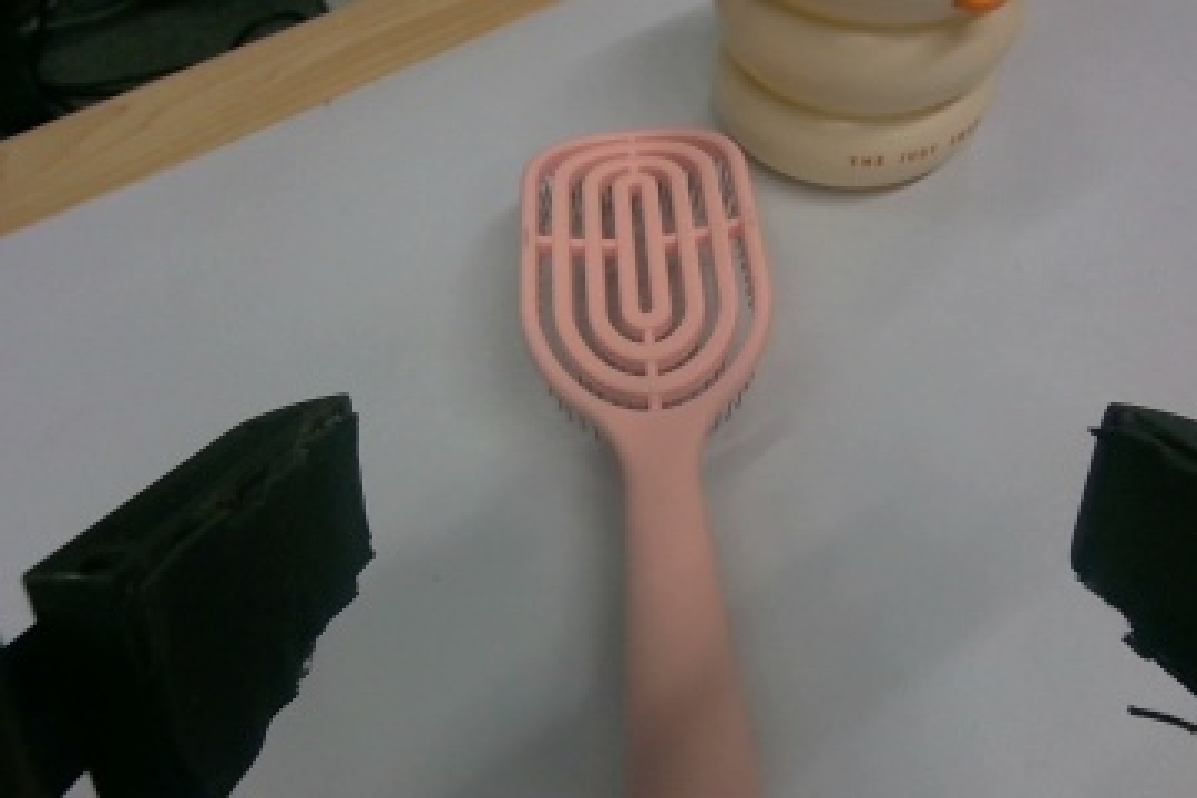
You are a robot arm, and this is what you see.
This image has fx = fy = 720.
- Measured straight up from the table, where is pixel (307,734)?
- 0 cm.
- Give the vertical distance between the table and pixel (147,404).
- 0 cm.
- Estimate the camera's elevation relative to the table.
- 20 cm.
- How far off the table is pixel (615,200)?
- 3 cm.
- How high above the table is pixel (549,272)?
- 3 cm.
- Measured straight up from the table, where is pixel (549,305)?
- 3 cm.
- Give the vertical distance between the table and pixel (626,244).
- 3 cm.
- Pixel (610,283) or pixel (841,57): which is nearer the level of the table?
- Pixel (610,283).
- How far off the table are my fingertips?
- 10 cm.
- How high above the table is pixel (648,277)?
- 3 cm.
